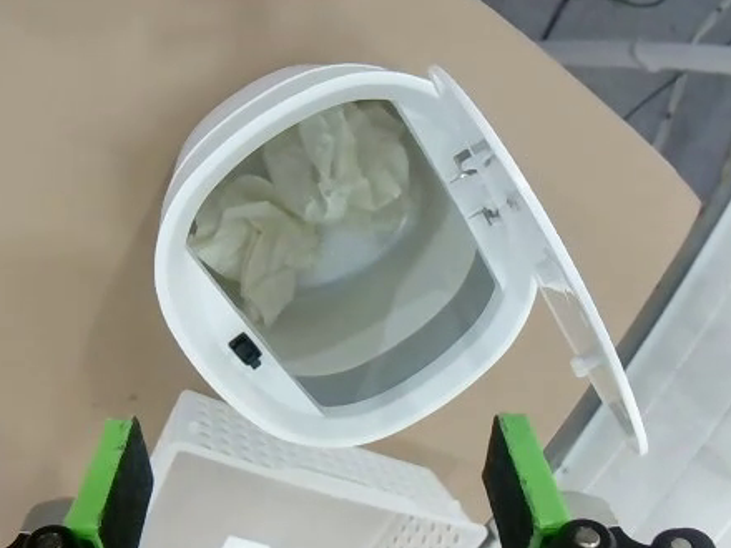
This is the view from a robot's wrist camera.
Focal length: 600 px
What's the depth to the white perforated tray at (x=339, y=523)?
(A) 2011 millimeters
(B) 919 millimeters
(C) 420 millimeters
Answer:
(C)
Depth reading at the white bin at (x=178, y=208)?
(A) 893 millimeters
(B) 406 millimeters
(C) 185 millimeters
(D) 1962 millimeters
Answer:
(C)
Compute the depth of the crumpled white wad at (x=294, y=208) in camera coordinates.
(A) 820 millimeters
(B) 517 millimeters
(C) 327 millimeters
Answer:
(C)
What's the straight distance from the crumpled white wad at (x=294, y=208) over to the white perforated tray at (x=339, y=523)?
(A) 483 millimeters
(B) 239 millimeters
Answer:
(B)
